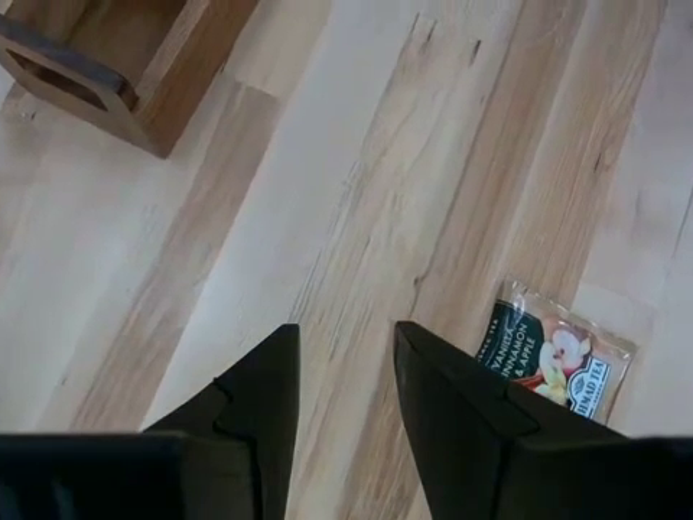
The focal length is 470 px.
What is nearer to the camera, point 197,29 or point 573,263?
point 197,29

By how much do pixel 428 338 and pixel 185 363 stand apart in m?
0.154

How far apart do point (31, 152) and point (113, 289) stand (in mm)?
81

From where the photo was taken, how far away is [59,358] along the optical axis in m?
0.206

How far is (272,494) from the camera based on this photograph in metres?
0.071

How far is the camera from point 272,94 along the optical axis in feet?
0.793

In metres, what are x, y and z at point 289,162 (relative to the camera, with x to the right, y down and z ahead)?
(-0.030, -0.050, 0.238)

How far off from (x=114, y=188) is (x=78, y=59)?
0.071 m

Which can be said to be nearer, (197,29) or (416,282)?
(197,29)

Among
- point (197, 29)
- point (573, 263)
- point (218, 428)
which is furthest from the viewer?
point (573, 263)

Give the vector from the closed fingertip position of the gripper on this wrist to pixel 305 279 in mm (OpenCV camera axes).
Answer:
(-21, -11, 120)

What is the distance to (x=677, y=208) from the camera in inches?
10.47

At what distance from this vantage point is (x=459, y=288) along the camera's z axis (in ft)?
0.791

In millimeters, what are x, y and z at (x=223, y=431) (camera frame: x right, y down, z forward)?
(-16, 22, 59)

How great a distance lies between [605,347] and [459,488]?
206mm

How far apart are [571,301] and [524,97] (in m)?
0.112

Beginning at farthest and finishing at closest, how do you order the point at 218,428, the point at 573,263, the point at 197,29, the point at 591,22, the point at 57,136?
the point at 591,22 > the point at 573,263 > the point at 57,136 > the point at 197,29 > the point at 218,428

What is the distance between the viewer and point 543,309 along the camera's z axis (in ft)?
0.799

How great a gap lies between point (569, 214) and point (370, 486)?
0.563 ft

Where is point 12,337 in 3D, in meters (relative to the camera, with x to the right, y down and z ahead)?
(-0.156, 0.036, 0.204)

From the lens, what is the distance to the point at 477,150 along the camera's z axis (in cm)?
25.4

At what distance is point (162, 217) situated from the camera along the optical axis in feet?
0.734

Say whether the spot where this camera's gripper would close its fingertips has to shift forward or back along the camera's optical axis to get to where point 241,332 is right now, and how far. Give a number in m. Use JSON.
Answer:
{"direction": "forward", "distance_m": 0.111}

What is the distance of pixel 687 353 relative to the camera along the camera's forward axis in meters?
0.254

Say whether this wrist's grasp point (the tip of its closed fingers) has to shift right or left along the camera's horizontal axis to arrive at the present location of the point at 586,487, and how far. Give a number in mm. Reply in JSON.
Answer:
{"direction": "right", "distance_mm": 22}

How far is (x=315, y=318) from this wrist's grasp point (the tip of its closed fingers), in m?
0.119

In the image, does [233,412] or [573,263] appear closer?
[233,412]
